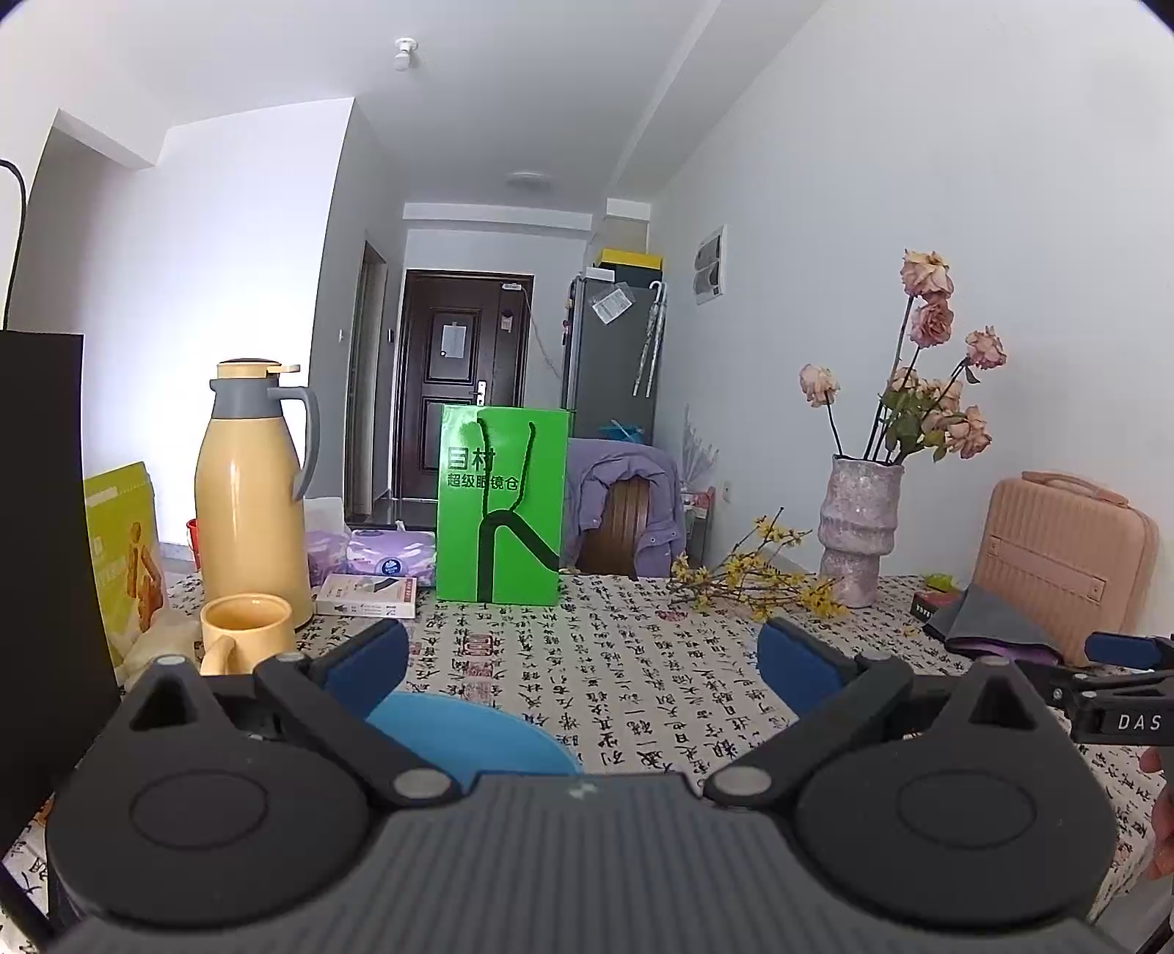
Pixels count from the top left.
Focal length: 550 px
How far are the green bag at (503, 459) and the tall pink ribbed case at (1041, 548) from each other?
~0.835 m
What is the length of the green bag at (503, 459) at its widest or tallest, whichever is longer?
0.278 m.
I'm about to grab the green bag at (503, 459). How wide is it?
Roughly 0.175 m.
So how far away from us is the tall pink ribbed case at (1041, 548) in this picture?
Approximately 0.624 m.
